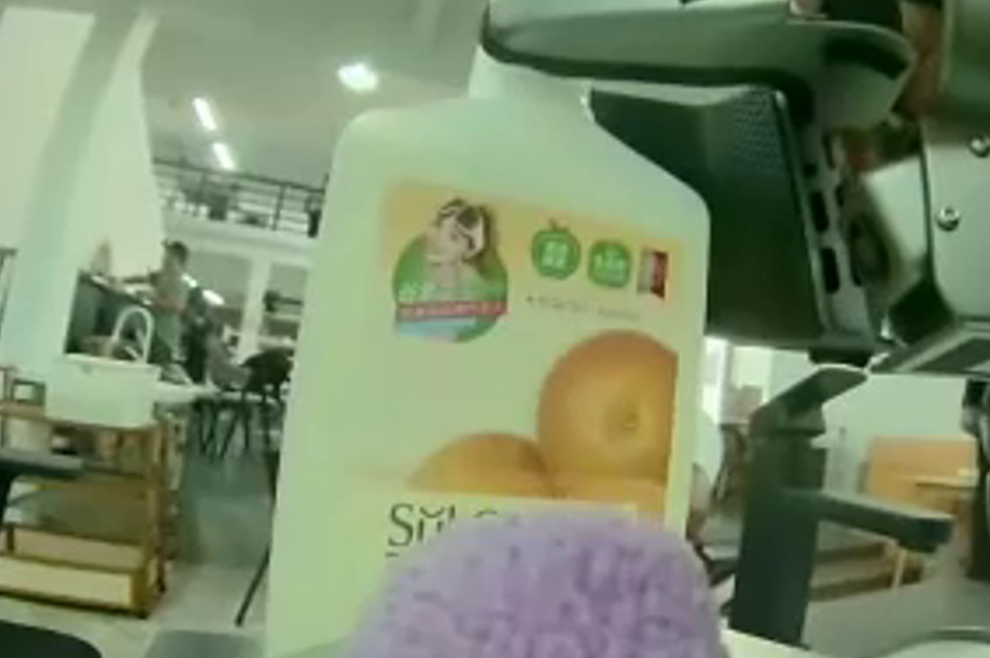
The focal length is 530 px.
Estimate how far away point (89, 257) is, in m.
3.569
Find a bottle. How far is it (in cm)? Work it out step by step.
Position in the image: (505, 278)
Opposite edges: (298, 344), (698, 391)
Apparent size = √((698 - 298)² + (391 - 344)²) = 403 px
True size ≈ 8.5 cm
Distance from the camera = focal length × true size / apparent size = 530 × 8.5 / 403 = 11.2 cm
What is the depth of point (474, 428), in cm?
10.5
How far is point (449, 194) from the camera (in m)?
0.107
